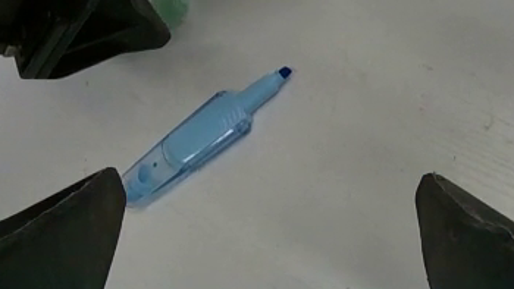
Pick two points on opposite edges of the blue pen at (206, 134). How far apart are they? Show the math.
Physical span ≈ 2.5 cm
Edges: (191, 116), (221, 151)
Span in pixels = √((221 - 191)² + (151 - 116)²) = 46 px
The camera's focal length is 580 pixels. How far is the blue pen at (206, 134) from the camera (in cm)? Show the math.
Distance = focal length · physical span / span in pixels = 580 · 2.5 / 46 = 31.5 cm
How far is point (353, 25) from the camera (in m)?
0.30
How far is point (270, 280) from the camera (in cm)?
28.6
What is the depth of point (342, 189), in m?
0.28
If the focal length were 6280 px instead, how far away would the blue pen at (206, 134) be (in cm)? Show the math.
Distance = focal length · physical span / span in pixels = 6280 · 2.5 / 46 = 341.3 cm
